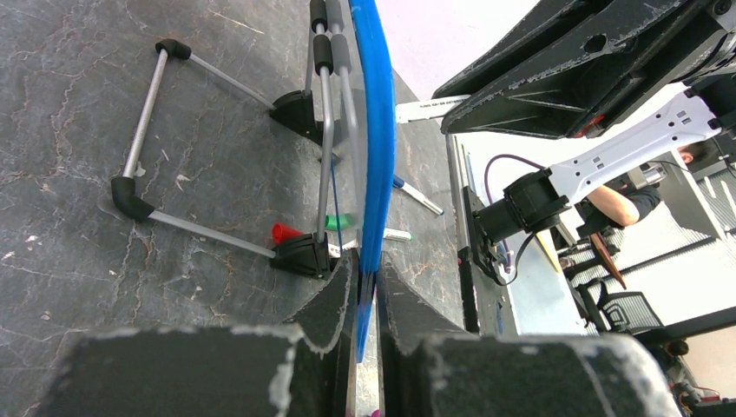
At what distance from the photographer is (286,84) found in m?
0.388

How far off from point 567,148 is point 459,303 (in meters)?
0.619

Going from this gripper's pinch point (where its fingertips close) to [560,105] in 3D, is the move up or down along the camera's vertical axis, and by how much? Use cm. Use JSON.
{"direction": "up", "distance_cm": 7.6}

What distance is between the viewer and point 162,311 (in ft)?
0.608

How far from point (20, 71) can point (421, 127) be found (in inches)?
22.77

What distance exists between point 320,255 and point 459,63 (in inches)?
25.48

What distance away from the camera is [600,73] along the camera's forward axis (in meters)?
0.193

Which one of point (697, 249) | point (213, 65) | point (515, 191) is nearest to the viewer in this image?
point (213, 65)

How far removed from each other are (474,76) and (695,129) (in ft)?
1.380

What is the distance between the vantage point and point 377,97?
0.081 meters

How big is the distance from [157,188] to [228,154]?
6.7 cm

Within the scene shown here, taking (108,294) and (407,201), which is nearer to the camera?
(108,294)

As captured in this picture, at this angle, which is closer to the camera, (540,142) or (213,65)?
(213,65)

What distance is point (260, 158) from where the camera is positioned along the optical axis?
0.300 metres

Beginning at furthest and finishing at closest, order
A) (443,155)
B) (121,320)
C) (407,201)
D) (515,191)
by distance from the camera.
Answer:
(443,155) > (515,191) > (407,201) > (121,320)

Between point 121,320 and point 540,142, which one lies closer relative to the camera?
point 121,320

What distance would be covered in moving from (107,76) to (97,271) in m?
0.126

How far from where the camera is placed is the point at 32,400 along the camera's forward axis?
13.6cm

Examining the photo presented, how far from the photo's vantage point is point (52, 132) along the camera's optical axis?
18.6cm

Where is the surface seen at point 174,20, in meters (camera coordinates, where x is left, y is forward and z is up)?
(0.160, 0.299, 0.152)

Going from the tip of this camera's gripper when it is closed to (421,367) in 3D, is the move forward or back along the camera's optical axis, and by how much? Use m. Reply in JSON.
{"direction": "back", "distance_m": 0.116}

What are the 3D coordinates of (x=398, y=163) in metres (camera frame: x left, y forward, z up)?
(-0.034, 0.527, 0.065)

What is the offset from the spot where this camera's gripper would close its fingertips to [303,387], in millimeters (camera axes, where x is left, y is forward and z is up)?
(5, -110, 0)

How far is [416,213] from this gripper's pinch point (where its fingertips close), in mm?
341

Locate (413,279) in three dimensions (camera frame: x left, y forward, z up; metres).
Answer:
(-0.041, 0.397, -0.073)

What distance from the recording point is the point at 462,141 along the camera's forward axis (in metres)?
0.902

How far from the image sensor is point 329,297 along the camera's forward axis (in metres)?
0.096
